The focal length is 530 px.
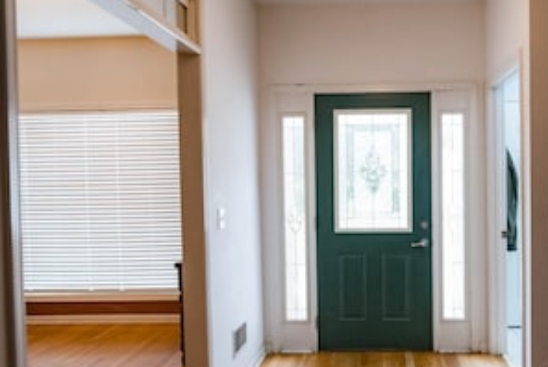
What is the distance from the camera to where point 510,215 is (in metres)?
4.37

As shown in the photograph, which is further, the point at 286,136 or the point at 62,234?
the point at 62,234

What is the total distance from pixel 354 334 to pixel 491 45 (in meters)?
2.59

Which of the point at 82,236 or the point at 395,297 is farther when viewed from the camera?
the point at 82,236

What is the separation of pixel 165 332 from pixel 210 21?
3221 millimetres

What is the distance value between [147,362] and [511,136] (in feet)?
11.7

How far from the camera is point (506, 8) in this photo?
3.43 meters

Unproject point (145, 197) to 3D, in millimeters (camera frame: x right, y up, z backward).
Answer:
(-1234, -146, -5594)

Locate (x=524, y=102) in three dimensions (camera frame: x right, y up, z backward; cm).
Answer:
(153, 49, -302)

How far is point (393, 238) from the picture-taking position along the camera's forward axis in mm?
4282

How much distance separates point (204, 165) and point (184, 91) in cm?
42

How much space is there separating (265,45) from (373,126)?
43.7 inches

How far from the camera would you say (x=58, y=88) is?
225 inches

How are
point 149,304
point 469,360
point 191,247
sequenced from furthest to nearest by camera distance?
point 149,304, point 469,360, point 191,247

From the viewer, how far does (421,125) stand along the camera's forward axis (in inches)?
166

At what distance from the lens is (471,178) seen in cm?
411

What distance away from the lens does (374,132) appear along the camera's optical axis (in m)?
4.32

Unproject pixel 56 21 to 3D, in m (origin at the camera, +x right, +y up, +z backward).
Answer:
(-1.87, 1.43, -5.14)

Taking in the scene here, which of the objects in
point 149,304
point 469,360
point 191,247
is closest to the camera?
point 191,247

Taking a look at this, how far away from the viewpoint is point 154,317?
561cm

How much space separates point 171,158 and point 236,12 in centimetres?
203

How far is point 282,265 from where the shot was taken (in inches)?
176

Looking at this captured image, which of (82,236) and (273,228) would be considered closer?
(273,228)
